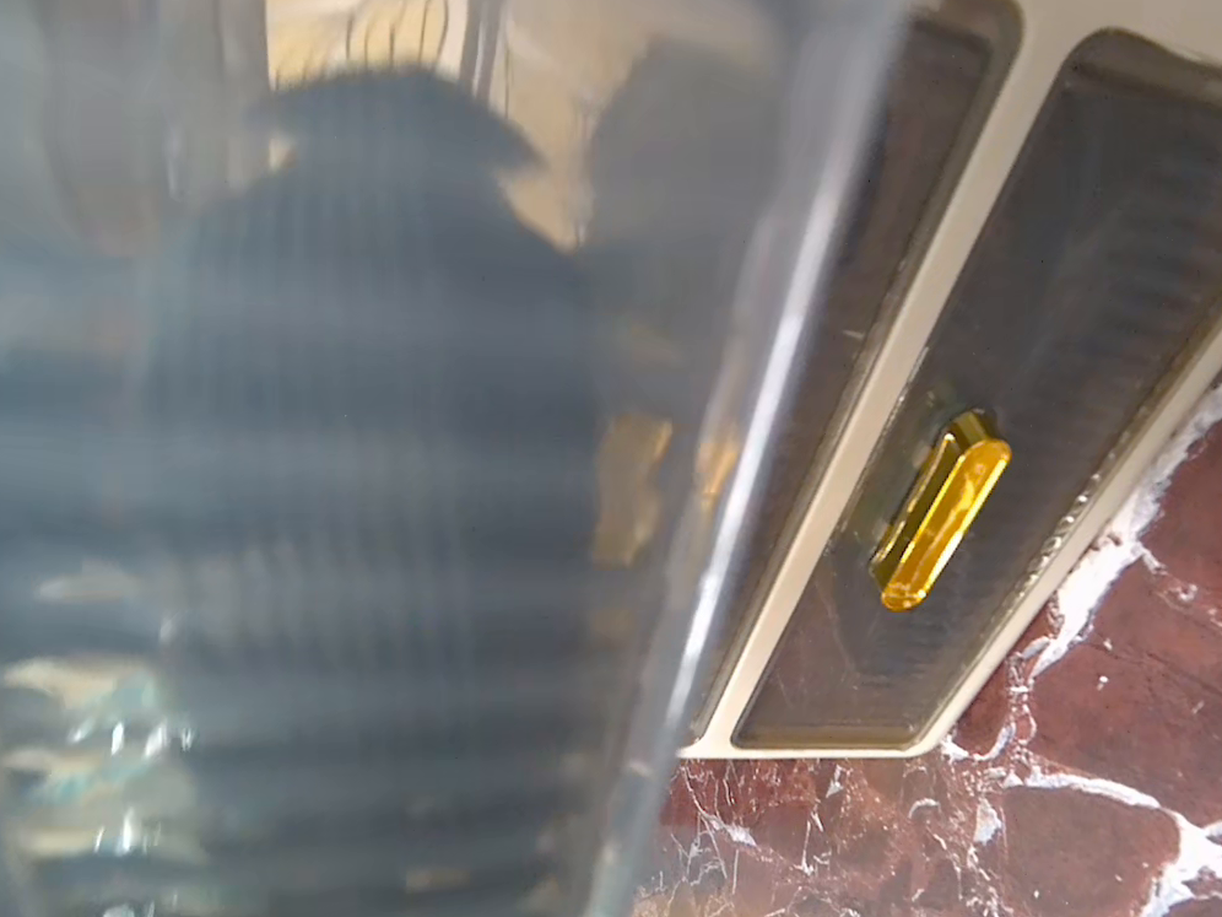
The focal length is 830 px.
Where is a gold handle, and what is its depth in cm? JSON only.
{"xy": [969, 457], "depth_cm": 18.2}
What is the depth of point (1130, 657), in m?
0.209
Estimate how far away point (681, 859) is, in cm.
51.4
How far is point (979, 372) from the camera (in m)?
0.178
